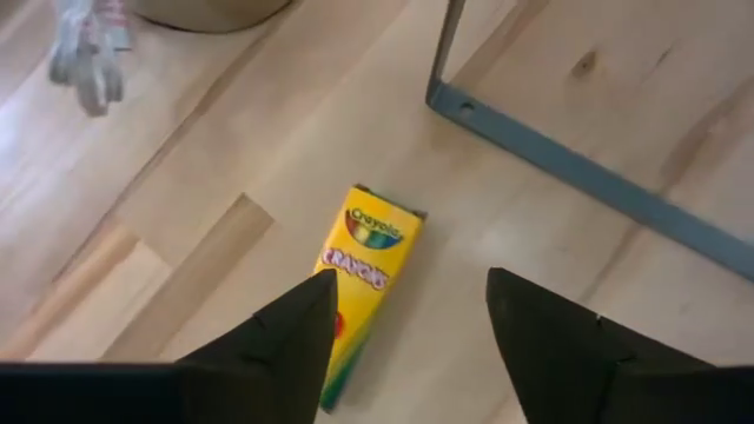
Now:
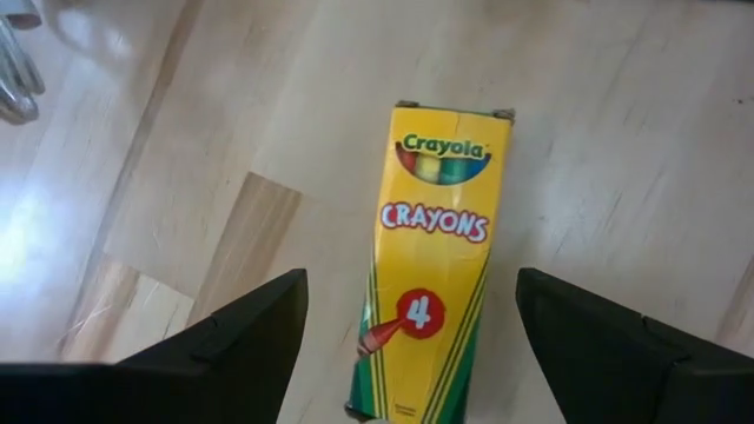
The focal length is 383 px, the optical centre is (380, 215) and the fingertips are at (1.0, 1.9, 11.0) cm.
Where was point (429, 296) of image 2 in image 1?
[339, 317]
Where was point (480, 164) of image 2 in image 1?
[394, 241]
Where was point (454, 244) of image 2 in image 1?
[363, 287]
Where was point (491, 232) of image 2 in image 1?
[389, 285]
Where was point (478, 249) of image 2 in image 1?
[377, 294]
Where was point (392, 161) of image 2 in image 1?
[341, 221]
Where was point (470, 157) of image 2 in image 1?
[390, 235]
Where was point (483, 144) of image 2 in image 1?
[400, 229]
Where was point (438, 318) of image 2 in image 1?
[339, 333]
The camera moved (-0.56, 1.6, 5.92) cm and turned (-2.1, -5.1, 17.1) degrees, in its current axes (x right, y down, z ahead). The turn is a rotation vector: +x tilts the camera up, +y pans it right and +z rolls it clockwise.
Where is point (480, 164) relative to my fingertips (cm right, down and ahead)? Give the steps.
Match in image 1: (394, 241)
Lens distortion: small
Corrected for the turn = (394, 241) rotated by (2.1, 5.1, -17.1) degrees = (433, 217)
Shift in y = 217 - 164 = 53 px
Pixels from centre = 217 - 215 = 2 px
Depth = (focal length * move down - pixels from centre * move ahead) / shift = (383 * 1.6 - 2 * 5.92) / 53 = (612.8 - 11.84) / 53 = 600.96 / 53 = 11.3 cm
Right of the camera = (x - centre x) * depth / focal length = (480 - 380) * 11.3 / 383 = 3.0 cm
Down from the camera = (y - centre y) * depth / focal length = (164 - 215) * 11.3 / 383 = -1.5 cm
Offset = (right, down, depth) - fingertips = (3.0, -1.5, 11.3) - (1.0, 1.9, 11.0) = (2.0, -3.4, 0.3) cm
Would closing now pinch that exact spot? no
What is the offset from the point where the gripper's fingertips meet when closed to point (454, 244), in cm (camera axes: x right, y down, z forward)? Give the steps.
Match in image 1: (363, 287)
Lens distortion: small
Corrected for the turn = (363, 287) rotated by (2.1, 5.1, -17.1) degrees = (416, 270)
Shift in x = 416 - 454 = -38 px
Pixels from centre = 416 - 380 = 36 px
Depth = (focal length * move right - pixels from centre * move ahead) / shift = (383 * (-0.56) - 36 * 5.92) / (-38) = (-214.48 - 213.12) / (-38) = -427.6 / (-38) = 11.3 cm
Right of the camera = (x - centre x) * depth / focal length = (454 - 380) * 11.3 / 383 = 2.2 cm
Down from the camera = (y - centre y) * depth / focal length = (244 - 215) * 11.3 / 383 = 0.9 cm
Offset = (right, down, depth) - fingertips = (2.2, 0.9, 11.3) - (1.0, 1.9, 11.0) = (1.2, -1.0, 0.3) cm
Would closing now pinch that exact spot? maybe
